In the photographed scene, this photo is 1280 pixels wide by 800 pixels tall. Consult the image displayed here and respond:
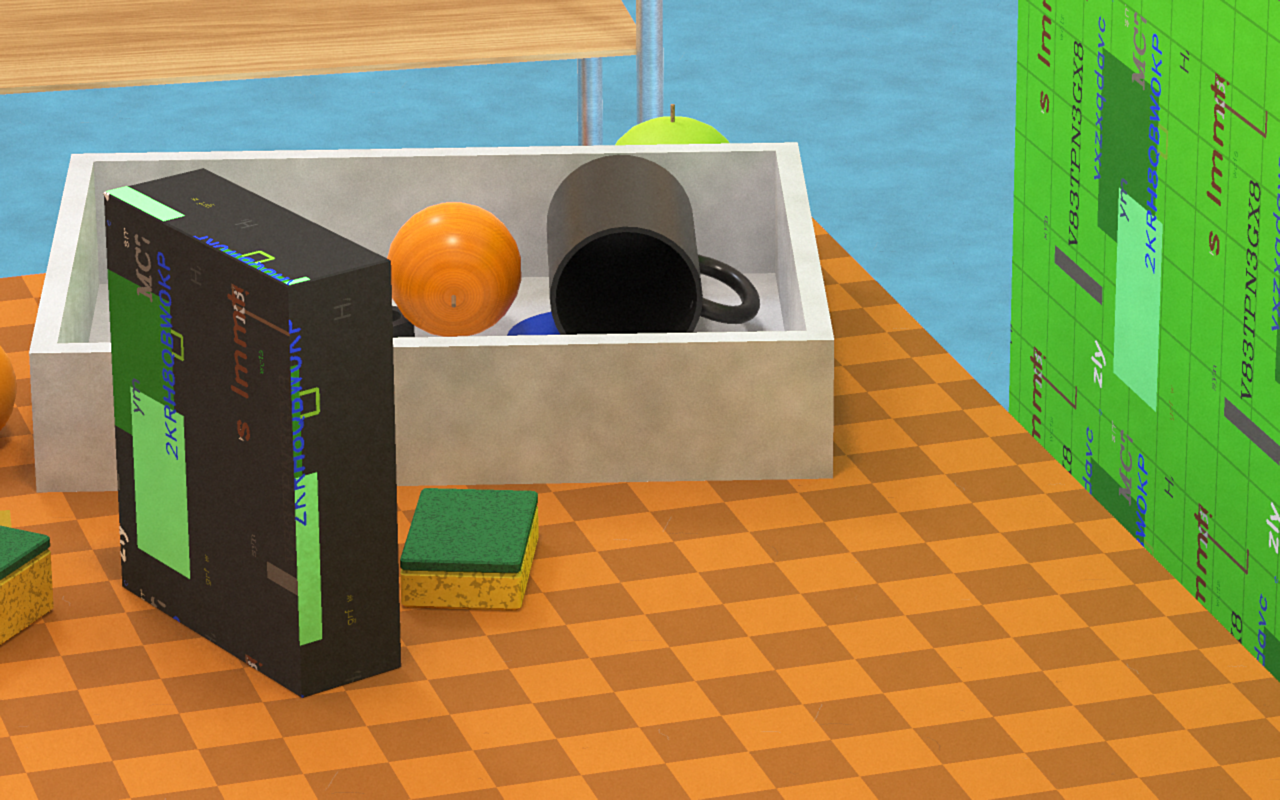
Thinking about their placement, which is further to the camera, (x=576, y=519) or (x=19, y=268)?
(x=19, y=268)

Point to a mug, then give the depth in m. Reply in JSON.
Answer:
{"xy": [632, 254], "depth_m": 2.800}

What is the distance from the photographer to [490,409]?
256.6 cm

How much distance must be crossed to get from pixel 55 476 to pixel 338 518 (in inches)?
11.36

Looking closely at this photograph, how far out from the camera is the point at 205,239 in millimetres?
2328

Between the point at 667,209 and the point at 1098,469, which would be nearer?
the point at 667,209

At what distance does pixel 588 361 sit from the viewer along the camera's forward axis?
100.71 inches

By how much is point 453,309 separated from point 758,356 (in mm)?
213

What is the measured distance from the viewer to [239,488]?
235.0cm

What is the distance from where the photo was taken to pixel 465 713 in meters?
2.334

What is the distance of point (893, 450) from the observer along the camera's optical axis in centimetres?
262.0

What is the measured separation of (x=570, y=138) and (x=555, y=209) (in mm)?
2761

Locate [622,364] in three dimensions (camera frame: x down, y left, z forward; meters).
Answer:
(-0.018, 0.009, 2.559)

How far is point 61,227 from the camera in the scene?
2.715 metres

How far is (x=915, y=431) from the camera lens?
2643mm

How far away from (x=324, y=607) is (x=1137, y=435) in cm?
70.4

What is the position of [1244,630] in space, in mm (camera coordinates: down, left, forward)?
(125, -327, 2779)

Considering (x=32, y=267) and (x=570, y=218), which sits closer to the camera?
(x=570, y=218)
